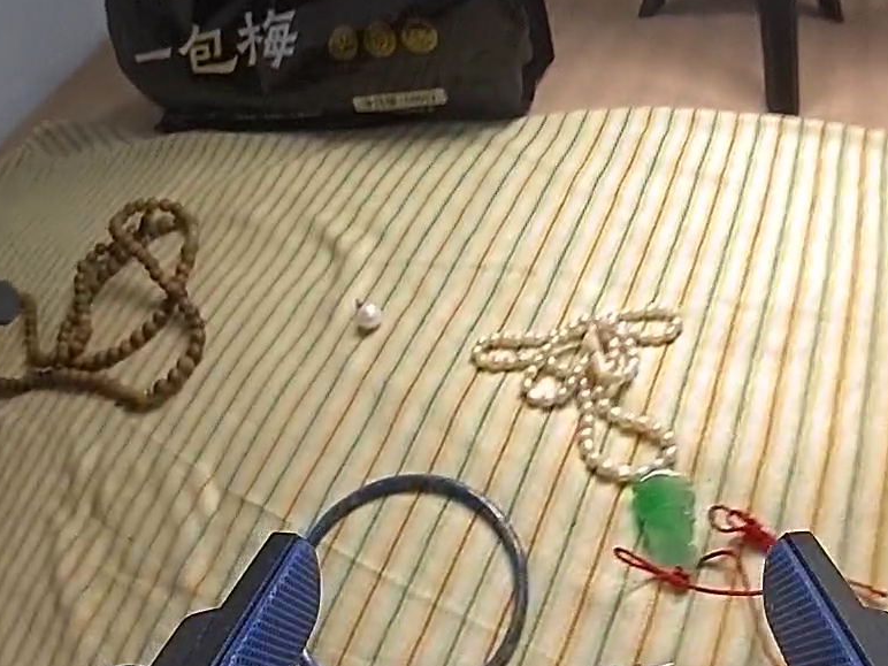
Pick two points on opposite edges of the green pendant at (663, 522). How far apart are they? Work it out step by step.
Actual size ≈ 2.6 cm
Endpoints: (662, 470), (665, 565)
Size in pixels = √((665 − 662)² + (565 − 470)²) = 95 px
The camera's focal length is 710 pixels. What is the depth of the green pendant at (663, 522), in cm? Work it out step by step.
Distance = focal length × actual size ÷ size in pixels = 710 × 2.6 ÷ 95 = 19.4 cm
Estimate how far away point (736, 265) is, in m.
0.239
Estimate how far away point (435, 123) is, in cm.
32.4
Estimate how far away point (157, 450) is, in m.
0.226
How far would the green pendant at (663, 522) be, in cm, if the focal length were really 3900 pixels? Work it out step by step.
Distance = focal length × actual size ÷ size in pixels = 3900 × 2.6 ÷ 95 = 106.7 cm
